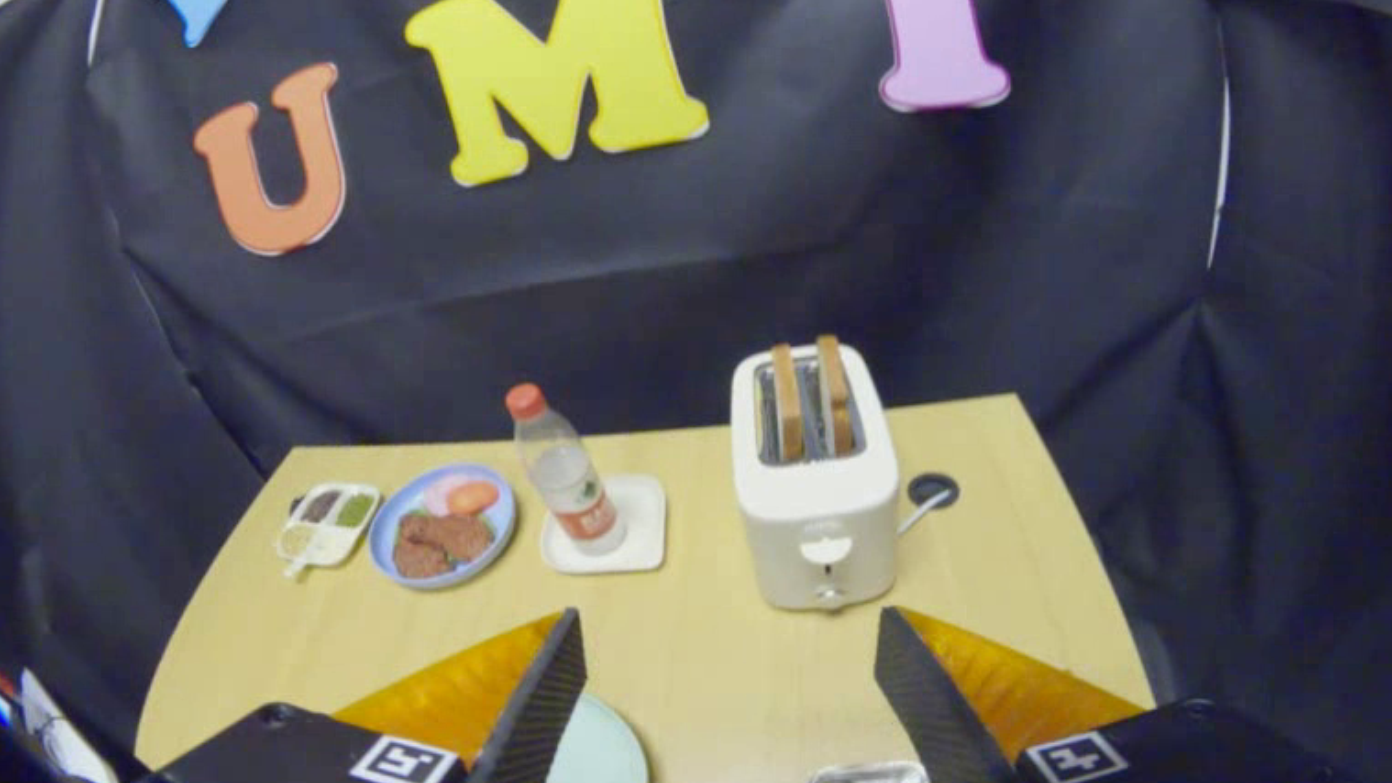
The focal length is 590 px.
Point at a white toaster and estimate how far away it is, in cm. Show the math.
Location: (813, 510)
Endpoints: (737, 492), (897, 460)
Size in pixels = sqrt((897 - 737)^2 + (492 - 460)^2) = 163 px
Physical size ≈ 12.0 cm
Depth = focal length * physical size / size in pixels = 590 * 12.0 / 163 = 43.4 cm
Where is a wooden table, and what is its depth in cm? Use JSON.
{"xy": [719, 723], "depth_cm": 39.6}
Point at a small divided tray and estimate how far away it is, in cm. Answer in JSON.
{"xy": [327, 525], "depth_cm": 61.6}
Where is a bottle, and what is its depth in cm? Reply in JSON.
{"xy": [563, 470], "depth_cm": 50.0}
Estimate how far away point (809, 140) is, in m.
0.642
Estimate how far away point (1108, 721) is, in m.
0.073
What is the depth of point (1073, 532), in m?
0.489
